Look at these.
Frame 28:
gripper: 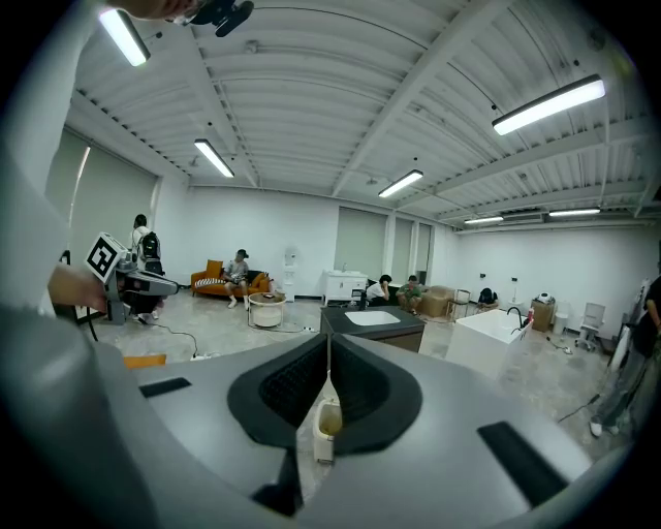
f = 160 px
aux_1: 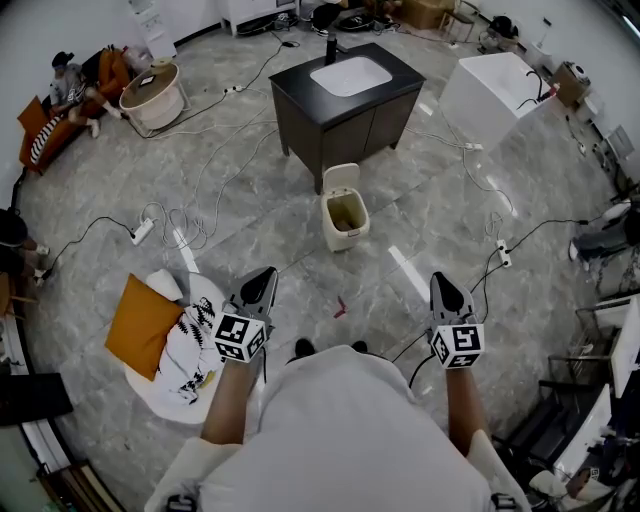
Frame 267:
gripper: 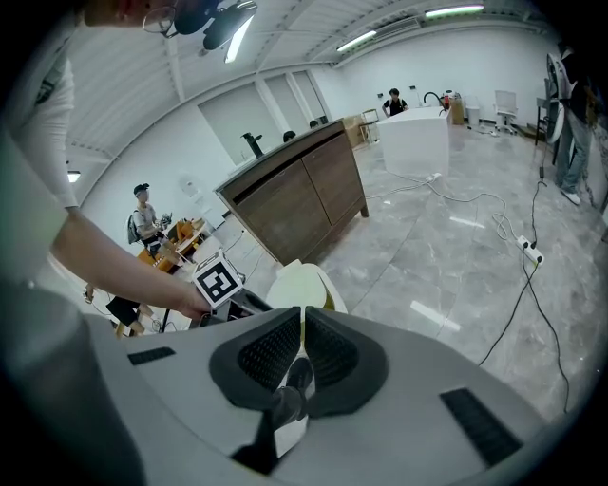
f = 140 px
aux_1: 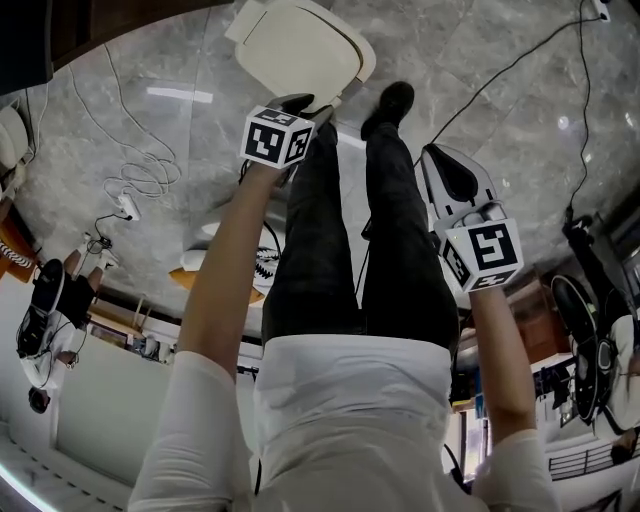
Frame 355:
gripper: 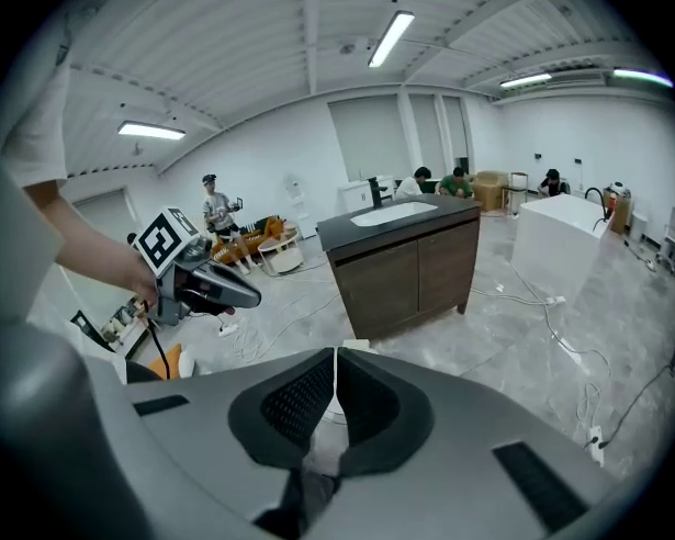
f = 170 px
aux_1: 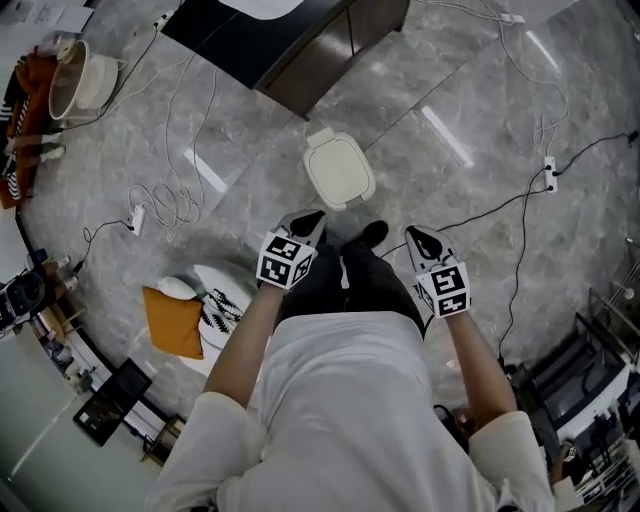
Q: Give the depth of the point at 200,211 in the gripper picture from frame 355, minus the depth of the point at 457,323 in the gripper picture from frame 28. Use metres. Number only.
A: 1.53
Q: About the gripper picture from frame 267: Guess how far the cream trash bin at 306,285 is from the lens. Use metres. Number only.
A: 0.45
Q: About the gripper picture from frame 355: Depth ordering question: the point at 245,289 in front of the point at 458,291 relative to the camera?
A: yes
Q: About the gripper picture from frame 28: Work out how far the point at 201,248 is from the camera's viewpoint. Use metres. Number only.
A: 3.30
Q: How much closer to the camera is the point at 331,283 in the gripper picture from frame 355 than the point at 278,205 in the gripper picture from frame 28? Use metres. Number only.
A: 1.93
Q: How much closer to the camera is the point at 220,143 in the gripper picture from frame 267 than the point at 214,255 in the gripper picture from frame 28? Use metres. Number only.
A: 0.86
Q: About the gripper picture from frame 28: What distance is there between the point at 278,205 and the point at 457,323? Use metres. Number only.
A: 4.18
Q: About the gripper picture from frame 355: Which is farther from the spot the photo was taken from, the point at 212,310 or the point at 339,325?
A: point at 339,325
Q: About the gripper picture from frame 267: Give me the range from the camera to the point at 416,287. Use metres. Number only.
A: 0.61
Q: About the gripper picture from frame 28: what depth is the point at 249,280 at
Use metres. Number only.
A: 3.37
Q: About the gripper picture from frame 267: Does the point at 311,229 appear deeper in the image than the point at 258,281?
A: no
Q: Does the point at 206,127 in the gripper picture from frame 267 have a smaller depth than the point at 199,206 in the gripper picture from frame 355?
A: yes
